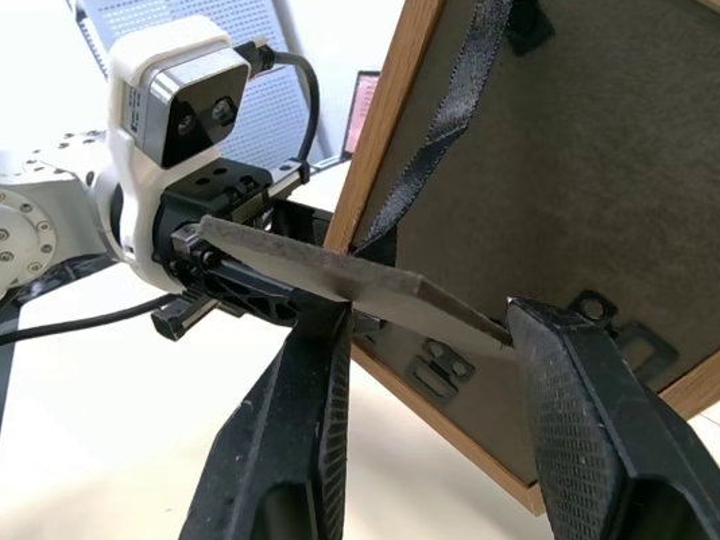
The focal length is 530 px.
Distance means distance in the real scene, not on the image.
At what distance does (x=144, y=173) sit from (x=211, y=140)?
0.094ft

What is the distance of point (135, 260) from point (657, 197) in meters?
0.19

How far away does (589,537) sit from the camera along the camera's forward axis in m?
0.06

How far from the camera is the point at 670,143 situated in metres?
0.11

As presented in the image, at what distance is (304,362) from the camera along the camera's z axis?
0.241ft

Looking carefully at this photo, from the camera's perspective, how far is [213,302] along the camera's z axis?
0.22 m

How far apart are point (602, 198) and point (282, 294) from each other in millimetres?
109

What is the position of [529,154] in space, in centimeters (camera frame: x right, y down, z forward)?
(4.4, -3.0, 13.5)

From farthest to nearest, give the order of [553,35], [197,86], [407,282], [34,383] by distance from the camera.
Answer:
[34,383] > [197,86] > [553,35] > [407,282]

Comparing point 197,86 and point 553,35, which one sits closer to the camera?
point 553,35

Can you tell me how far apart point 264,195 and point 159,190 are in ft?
0.13

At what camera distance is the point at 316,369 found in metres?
0.07

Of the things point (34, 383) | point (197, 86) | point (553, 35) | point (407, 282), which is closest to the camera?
point (407, 282)

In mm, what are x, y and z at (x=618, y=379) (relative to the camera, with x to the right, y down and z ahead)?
(33, 14, 67)

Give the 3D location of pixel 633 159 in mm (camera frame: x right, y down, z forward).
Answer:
(63, -25, 120)

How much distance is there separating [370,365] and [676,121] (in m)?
0.14

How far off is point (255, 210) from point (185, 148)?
0.04 metres

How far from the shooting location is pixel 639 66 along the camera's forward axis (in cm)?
11.1

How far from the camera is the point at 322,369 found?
72 mm

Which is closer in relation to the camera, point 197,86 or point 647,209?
point 647,209

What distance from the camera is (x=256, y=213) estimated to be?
0.728ft

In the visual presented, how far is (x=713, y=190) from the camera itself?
0.11 metres

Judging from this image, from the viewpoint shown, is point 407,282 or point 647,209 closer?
point 407,282
